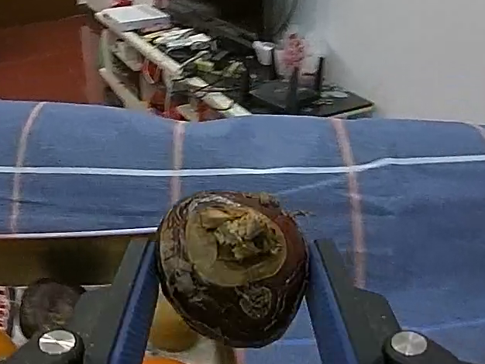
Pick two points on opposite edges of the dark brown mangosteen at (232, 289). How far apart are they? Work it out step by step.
True size ≈ 3.8 cm
Endpoints: (232, 192), (232, 347)
Apparent size = 347 − 192 = 155 px
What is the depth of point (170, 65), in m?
1.581
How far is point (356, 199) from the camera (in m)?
0.230
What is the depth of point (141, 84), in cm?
199.3
